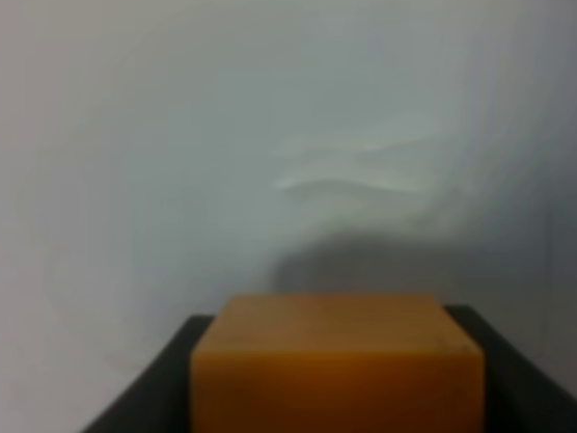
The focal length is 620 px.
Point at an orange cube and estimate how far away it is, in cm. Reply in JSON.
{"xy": [283, 362], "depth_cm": 9.5}
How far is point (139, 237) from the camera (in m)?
0.16
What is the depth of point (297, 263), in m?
0.15
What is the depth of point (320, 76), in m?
0.14
